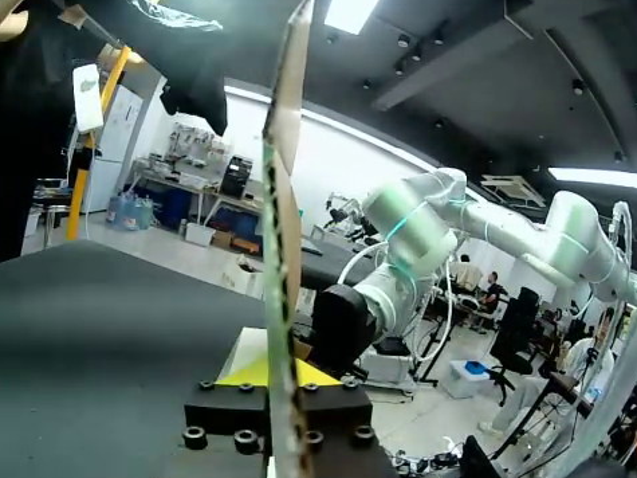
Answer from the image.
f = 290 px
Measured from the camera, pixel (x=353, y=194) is 4.92 m away.
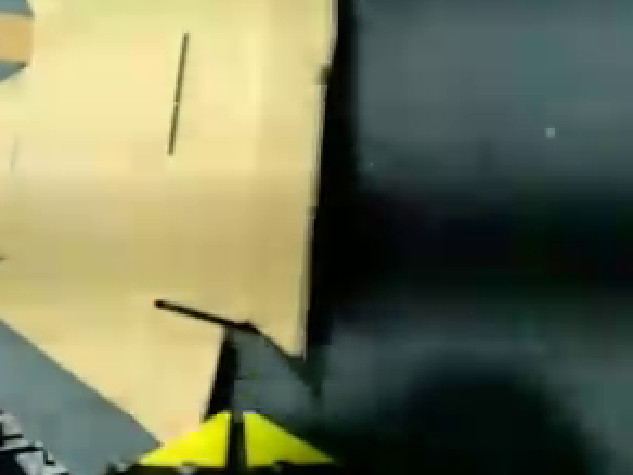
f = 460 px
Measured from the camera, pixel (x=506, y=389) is 0.08 m away.
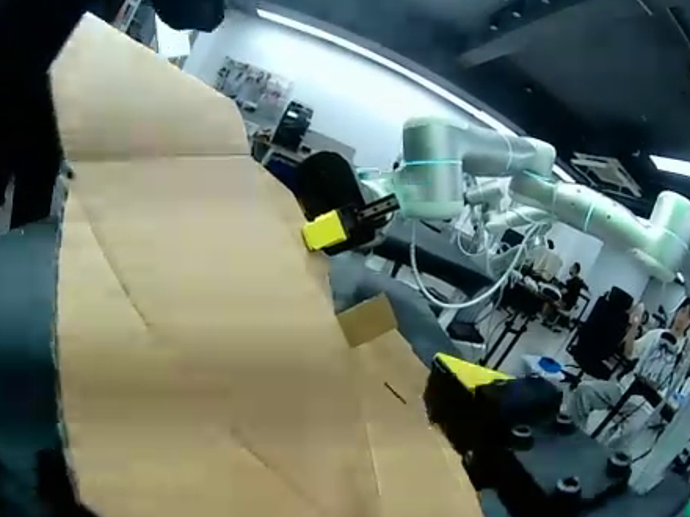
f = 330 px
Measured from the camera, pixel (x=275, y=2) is 3.50 m away.
